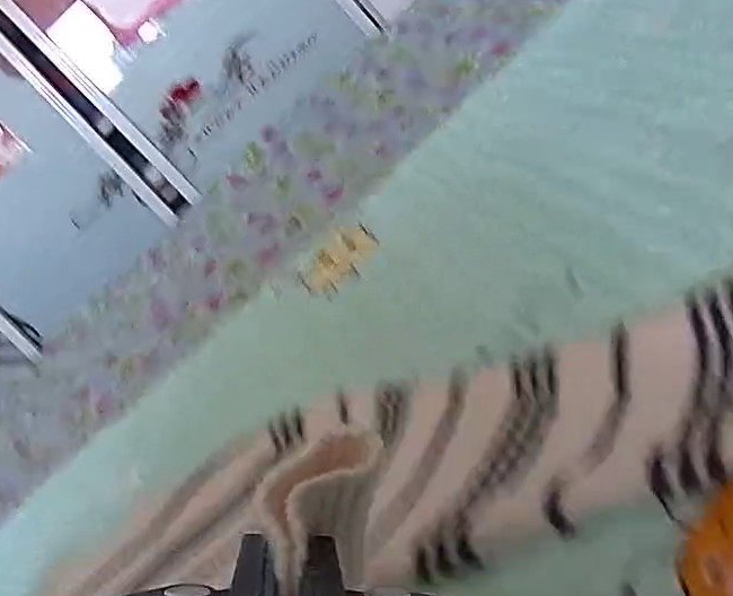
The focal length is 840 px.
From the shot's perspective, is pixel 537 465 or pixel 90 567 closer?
pixel 537 465

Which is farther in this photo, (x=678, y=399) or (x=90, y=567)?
(x=90, y=567)

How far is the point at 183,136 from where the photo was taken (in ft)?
7.433

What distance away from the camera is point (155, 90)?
221.4 cm

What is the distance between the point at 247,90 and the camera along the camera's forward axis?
225.8 cm

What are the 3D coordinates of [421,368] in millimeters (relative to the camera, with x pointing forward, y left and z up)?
(461, -30, -38)

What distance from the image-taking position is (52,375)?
124.4 centimetres

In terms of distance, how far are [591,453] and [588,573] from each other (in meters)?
0.054

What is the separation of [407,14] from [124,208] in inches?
48.76

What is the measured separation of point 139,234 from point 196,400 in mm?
1753

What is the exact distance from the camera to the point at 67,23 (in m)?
2.112

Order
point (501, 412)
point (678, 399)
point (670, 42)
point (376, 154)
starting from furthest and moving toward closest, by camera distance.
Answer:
point (376, 154) → point (670, 42) → point (501, 412) → point (678, 399)

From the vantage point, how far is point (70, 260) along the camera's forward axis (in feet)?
7.633

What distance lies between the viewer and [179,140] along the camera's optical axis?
2270 millimetres

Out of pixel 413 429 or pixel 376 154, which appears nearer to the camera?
pixel 413 429

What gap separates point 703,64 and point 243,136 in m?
1.910

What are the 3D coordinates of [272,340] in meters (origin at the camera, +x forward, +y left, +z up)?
(0.666, 0.075, -0.033)

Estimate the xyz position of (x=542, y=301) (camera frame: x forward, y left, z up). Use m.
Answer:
(0.422, -0.090, -0.001)

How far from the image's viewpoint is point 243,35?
2.208 m

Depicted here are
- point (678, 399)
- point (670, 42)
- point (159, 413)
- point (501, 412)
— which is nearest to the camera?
point (678, 399)

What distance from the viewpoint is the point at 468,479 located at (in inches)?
13.50

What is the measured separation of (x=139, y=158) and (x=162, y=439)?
174.0cm

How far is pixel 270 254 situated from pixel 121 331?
0.352m
